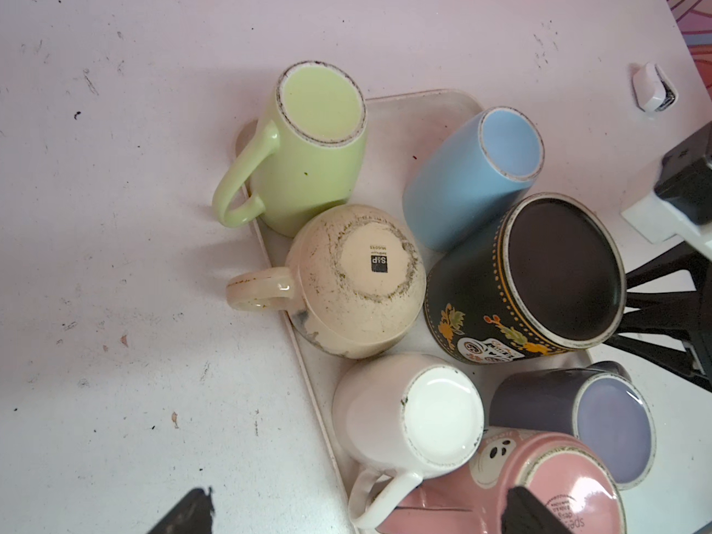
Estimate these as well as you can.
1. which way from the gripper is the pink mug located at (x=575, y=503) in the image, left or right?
right
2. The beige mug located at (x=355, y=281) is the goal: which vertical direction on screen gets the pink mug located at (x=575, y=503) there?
up
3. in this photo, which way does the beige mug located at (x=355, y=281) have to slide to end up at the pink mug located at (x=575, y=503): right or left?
right
